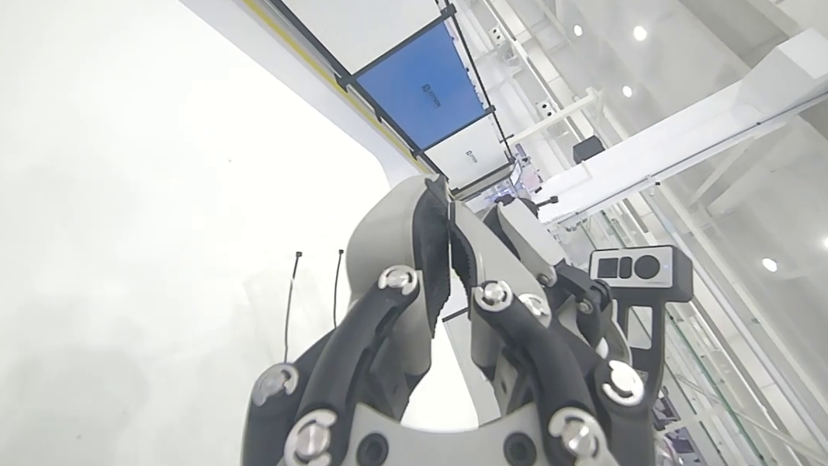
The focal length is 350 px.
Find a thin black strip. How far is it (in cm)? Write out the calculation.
Location: (450, 9)
Opposite edges: (357, 77), (454, 7)
Size in the image = √((454 − 357)² + (77 − 7)²) = 120 px
True size ≈ 92.9 cm
Distance from the camera = focal length × true size ÷ size in the image = 350 × 92.9 ÷ 120 = 271.0 cm
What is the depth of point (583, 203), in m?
3.346
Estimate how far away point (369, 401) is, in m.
0.077
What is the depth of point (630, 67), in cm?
435.6
